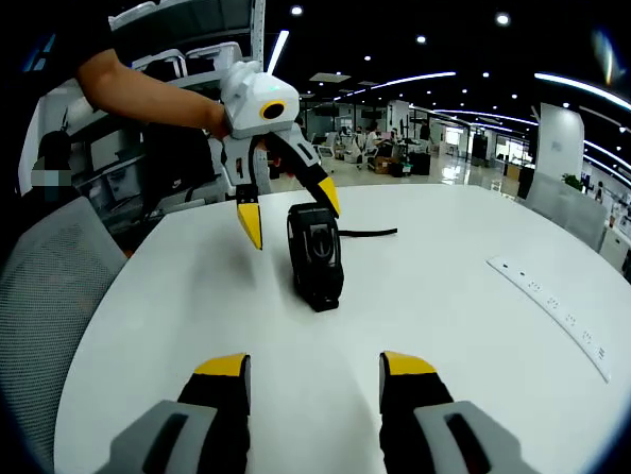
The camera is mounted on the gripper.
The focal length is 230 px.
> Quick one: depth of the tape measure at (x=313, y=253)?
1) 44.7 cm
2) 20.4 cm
2)
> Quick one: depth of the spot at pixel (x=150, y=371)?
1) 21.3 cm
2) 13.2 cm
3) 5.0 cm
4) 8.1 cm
2)
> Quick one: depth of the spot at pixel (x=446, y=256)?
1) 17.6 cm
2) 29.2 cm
2)
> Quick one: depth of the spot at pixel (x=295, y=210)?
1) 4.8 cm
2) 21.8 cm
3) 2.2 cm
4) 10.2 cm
2)
